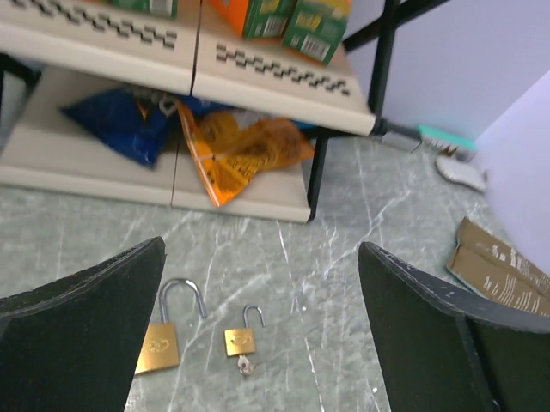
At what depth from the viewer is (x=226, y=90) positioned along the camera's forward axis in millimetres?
376

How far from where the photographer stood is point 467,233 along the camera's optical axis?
0.719 metres

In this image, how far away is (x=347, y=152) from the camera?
0.777m

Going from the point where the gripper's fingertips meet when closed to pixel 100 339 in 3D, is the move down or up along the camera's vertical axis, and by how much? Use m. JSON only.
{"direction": "down", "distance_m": 0.020}

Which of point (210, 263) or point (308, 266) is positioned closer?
point (210, 263)

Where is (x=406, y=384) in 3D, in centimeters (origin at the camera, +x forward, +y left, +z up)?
(9.5, -3.8, -5.0)

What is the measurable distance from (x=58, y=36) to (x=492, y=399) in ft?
1.360

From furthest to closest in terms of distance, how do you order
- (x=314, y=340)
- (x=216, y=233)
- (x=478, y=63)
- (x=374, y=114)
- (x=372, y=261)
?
(x=478, y=63)
(x=216, y=233)
(x=314, y=340)
(x=374, y=114)
(x=372, y=261)

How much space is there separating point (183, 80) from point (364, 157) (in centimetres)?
52.9

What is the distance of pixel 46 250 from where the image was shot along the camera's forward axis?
0.421 meters

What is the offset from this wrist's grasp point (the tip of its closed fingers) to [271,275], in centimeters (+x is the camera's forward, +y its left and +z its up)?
(36.1, -0.2, -8.5)

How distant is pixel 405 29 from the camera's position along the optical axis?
2.215ft

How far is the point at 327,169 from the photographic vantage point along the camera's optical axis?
2.340 feet

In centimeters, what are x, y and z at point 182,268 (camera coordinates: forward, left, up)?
(46.9, 12.7, -8.4)

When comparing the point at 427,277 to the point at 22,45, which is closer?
the point at 427,277

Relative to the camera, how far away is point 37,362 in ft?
0.234

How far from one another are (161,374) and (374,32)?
518 mm

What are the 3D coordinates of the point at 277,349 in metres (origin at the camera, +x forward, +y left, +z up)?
(0.444, -0.004, -0.188)

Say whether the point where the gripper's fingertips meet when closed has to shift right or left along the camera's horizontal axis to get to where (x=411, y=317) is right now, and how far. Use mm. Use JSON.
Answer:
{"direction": "right", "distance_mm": 43}

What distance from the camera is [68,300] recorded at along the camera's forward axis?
0.082m

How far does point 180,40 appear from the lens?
39.5 centimetres

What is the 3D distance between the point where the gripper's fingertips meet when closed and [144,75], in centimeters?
28.6

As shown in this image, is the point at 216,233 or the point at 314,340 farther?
the point at 216,233

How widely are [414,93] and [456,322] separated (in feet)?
2.809

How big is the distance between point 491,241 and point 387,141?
1.082ft

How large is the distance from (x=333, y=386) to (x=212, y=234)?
0.889 ft

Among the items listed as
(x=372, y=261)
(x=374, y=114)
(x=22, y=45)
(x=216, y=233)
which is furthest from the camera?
(x=216, y=233)
